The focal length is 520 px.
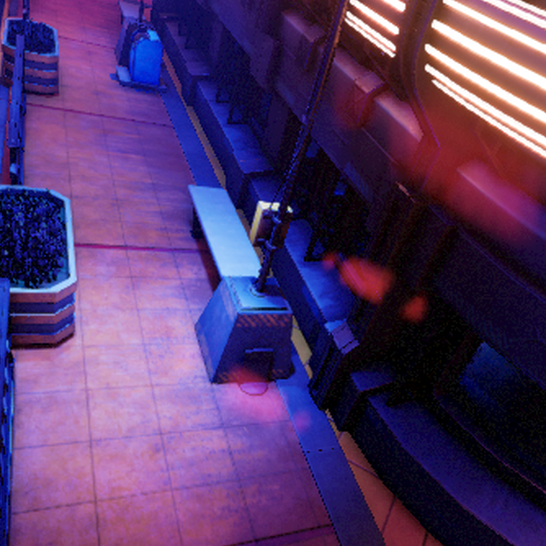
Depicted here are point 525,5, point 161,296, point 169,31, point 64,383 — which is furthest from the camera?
point 169,31

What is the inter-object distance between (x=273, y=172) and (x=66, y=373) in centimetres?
552

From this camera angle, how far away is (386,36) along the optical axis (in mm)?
4565

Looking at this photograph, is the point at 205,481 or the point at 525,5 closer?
the point at 525,5

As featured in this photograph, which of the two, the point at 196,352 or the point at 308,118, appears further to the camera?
the point at 196,352

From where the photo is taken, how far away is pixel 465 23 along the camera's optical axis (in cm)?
375

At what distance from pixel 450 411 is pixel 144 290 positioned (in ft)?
14.7

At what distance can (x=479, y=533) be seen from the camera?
195 inches

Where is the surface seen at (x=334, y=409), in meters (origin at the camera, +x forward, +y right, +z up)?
(6.42, 0.79, -1.74)

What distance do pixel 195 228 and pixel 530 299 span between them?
6.01 m

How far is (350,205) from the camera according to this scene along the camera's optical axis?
7552mm

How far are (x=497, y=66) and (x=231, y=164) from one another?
293 inches

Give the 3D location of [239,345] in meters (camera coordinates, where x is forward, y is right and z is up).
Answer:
(6.33, -0.39, -0.91)

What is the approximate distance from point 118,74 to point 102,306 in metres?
8.96

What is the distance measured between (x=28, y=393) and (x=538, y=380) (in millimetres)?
5110

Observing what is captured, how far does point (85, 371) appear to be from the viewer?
616 centimetres

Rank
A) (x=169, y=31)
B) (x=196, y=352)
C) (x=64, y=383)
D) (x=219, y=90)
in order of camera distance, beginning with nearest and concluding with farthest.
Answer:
(x=64, y=383), (x=196, y=352), (x=219, y=90), (x=169, y=31)

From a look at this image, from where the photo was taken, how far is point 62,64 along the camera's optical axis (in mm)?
14001

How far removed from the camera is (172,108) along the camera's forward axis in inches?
534

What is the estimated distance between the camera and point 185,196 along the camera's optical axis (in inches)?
401

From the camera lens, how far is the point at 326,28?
697 centimetres

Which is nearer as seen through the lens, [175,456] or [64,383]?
[175,456]

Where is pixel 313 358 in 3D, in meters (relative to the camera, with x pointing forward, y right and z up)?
(7.04, 0.56, -1.20)
